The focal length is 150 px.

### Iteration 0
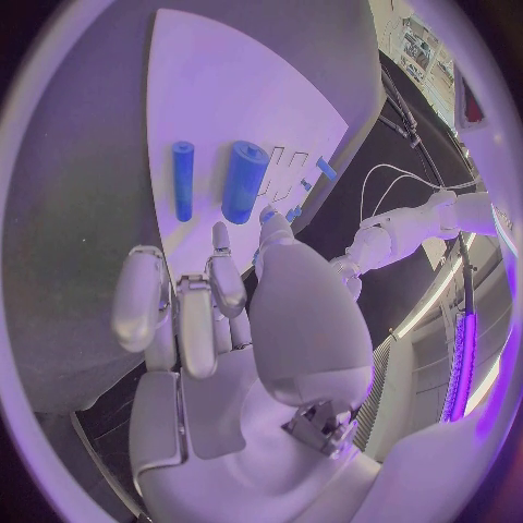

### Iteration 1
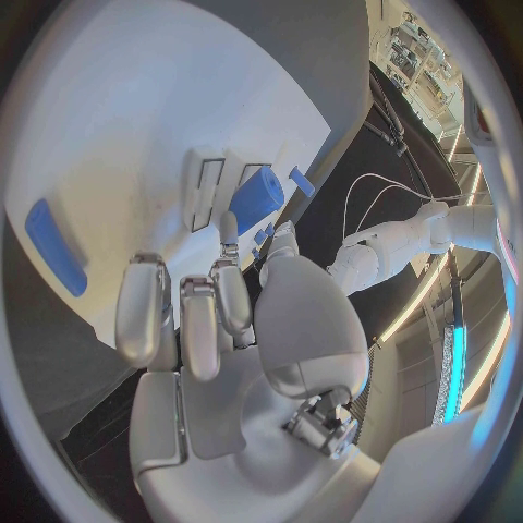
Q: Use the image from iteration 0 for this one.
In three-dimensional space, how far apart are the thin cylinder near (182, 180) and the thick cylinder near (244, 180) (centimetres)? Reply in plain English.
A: They're about 4.9 cm apart.
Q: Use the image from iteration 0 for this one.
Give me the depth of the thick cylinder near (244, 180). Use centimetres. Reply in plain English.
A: Its depth is about 11.1 cm.
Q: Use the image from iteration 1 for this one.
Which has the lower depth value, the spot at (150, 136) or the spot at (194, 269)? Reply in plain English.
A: Closer: the spot at (150, 136)
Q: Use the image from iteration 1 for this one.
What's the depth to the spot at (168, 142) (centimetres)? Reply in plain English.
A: About 6.2 cm from the camera.
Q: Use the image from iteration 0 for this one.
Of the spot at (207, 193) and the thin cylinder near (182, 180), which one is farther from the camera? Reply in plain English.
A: Farther: the spot at (207, 193)
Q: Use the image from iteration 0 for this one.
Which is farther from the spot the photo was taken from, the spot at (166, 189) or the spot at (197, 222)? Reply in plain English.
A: That's the spot at (197, 222).
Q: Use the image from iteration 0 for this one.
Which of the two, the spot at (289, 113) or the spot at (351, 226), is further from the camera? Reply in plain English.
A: The more distant is the spot at (351, 226).
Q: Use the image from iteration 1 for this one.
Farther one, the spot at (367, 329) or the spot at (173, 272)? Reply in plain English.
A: The spot at (367, 329) is the more distant one.
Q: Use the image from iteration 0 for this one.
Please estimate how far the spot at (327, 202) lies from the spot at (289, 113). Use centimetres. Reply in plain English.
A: approx 74.0 cm
